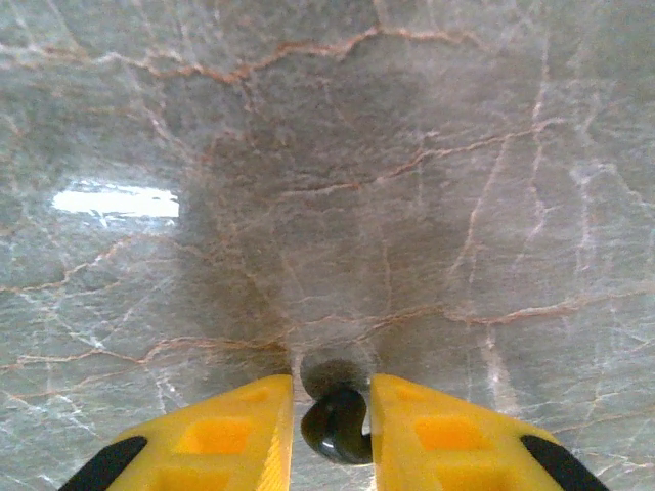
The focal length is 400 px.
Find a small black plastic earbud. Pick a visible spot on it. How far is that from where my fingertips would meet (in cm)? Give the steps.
Where the fingertips would meet: at (333, 392), depth ≈ 9.3 cm
Small black plastic earbud: at (331, 427), depth ≈ 8.8 cm
Forward = object depth − fingertip depth = 8.8 − 9.3 = -0.5 cm
Right of the fingertips ≈ -0.1 cm
Down from the fingertips ≈ 0.6 cm
Straight-line distance = √(forward² + right² + down²) = √((-0.5)² + (-0.1)² + 0.6²) = 0.8 cm
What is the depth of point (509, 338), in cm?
8.8
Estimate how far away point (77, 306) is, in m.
0.074
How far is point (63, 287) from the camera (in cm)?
7.1
